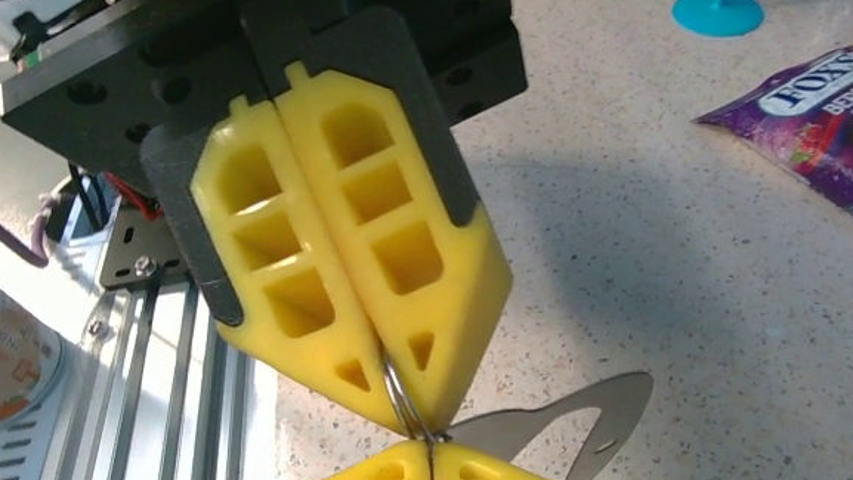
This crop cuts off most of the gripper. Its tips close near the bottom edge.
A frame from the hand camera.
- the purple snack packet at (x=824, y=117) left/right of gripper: Right
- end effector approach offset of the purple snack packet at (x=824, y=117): 0.306m
